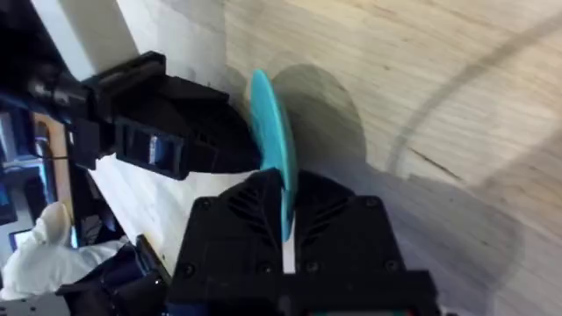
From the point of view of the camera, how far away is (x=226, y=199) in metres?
0.153

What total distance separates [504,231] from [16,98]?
0.336 metres

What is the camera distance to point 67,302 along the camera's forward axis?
426mm

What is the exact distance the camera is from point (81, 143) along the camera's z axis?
8.62 inches

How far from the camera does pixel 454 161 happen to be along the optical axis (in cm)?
16.1

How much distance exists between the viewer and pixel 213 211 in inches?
5.71

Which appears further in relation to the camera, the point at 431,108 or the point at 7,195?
the point at 7,195

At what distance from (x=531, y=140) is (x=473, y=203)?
0.039m

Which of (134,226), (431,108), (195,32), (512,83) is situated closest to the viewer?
(512,83)

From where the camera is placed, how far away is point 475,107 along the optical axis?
0.149 m

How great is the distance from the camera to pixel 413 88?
16.8 centimetres

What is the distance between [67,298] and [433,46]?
0.519m

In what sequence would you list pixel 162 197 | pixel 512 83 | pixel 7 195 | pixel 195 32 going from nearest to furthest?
pixel 512 83
pixel 195 32
pixel 162 197
pixel 7 195

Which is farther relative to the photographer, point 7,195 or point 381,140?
point 7,195

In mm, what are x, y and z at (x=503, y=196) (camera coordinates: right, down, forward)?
(101, 20, 148)

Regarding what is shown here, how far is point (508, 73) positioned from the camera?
0.137 m

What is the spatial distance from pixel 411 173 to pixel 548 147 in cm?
6.1

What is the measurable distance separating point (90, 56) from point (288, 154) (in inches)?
5.99

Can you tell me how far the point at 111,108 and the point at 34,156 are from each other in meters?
2.180

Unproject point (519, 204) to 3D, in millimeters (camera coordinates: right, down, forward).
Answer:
(105, 23, 144)

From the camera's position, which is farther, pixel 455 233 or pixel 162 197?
pixel 162 197

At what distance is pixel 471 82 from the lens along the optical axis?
0.485 feet

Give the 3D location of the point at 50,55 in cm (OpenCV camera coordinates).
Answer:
(-17.8, -7.4, 24.4)
